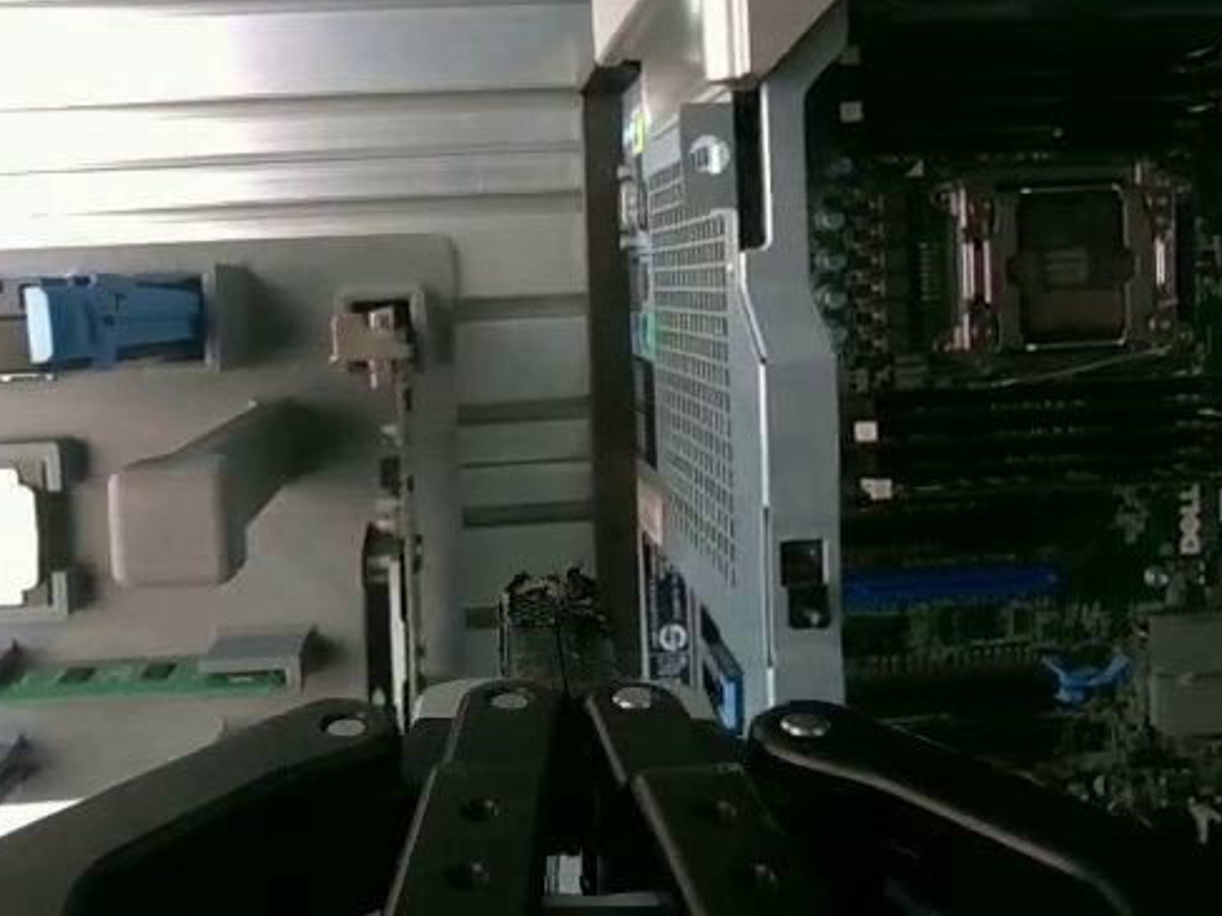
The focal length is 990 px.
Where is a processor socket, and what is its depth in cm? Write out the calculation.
Location: (1065, 252)
Endpoints: (958, 260), (1176, 256)
Apparent size = √((1176 − 958)² + (260 − 256)²) = 218 px
Actual size ≈ 8.5 cm
Distance = focal length × actual size / apparent size = 990 × 8.5 / 218 = 38.6 cm
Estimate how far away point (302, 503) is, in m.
0.372
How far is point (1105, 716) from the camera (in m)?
0.377
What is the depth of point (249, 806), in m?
0.088
